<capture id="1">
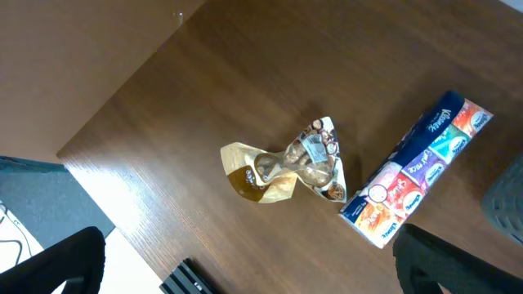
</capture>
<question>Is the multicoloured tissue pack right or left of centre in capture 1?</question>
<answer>right</answer>
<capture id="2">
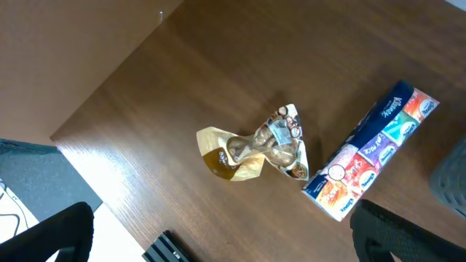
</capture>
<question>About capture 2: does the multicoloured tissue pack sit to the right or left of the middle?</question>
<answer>right</answer>
